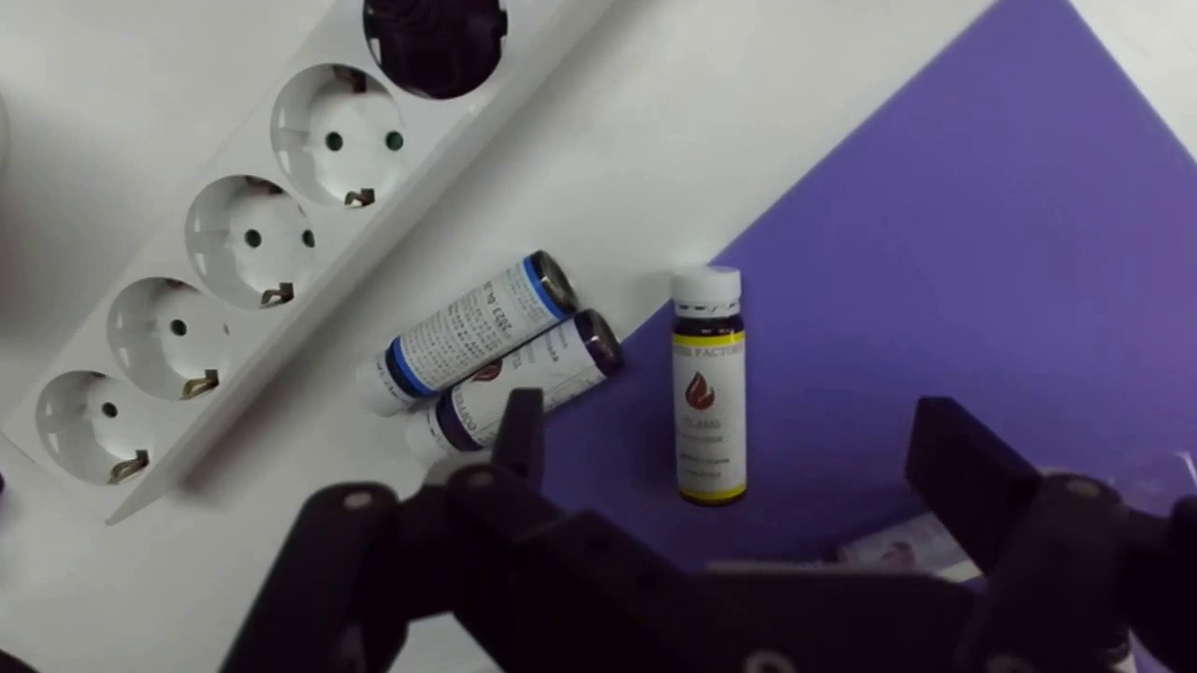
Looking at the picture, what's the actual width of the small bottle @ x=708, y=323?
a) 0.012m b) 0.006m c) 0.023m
c)
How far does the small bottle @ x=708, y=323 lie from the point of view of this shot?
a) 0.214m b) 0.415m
a)
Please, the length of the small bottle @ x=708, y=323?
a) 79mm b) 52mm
a)
